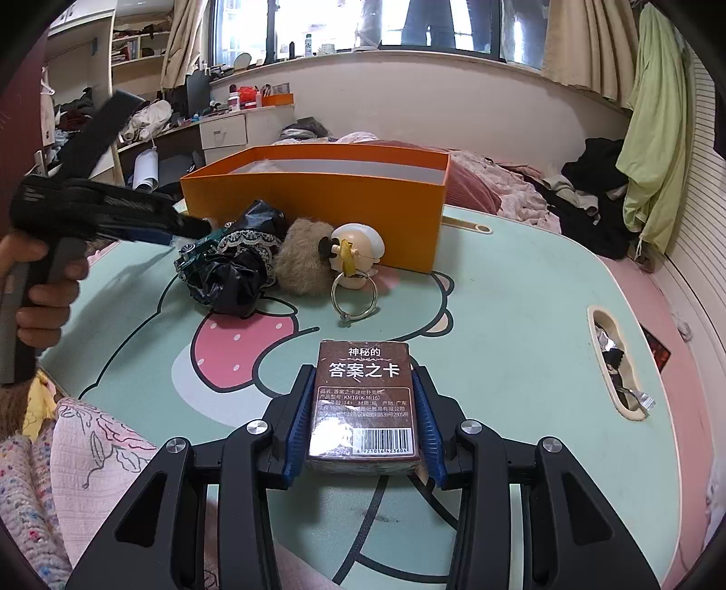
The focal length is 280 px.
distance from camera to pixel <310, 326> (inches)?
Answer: about 6.6 inches
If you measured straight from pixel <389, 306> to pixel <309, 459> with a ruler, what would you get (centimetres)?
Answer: about 11.8 centimetres
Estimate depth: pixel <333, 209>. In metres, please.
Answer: about 0.196 metres
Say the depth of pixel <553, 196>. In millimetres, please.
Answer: about 869 millimetres
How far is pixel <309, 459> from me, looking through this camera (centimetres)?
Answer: about 8.1 centimetres
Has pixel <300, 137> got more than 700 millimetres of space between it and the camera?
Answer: yes
